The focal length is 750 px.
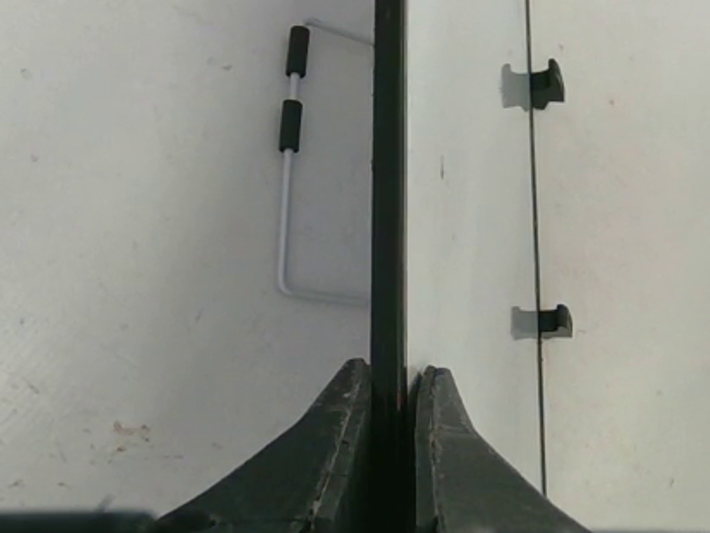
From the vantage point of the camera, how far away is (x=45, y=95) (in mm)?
345

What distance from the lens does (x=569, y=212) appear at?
47.0 cm

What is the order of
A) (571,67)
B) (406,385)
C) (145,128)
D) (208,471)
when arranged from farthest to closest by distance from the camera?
(571,67)
(145,128)
(208,471)
(406,385)

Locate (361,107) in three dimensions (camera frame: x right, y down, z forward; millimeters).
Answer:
(5, -88, 417)

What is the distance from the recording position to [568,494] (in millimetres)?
422

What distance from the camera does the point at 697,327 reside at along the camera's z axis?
19.75 inches

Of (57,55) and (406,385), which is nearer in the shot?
(406,385)

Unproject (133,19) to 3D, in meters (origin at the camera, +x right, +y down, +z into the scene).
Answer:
(-0.105, -0.118, 0.371)

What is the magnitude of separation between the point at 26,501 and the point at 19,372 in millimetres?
52

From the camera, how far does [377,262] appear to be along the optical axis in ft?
0.449

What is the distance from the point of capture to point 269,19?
1.324 feet

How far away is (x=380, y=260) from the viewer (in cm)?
13.7

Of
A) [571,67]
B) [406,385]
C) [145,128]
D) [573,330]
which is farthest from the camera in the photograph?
[571,67]

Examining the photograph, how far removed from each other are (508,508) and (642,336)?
1.428 ft

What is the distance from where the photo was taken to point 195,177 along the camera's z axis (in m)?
0.366

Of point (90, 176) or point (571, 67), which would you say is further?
point (571, 67)

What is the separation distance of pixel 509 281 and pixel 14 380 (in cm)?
25.7

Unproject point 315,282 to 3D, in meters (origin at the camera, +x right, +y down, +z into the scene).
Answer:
(-0.019, 0.009, 0.382)

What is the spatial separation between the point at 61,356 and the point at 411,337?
0.746ft

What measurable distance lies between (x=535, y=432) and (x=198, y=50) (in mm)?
275

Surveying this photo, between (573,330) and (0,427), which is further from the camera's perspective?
(573,330)

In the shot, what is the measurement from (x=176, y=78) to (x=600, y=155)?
280 mm

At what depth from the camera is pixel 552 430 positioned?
427 millimetres
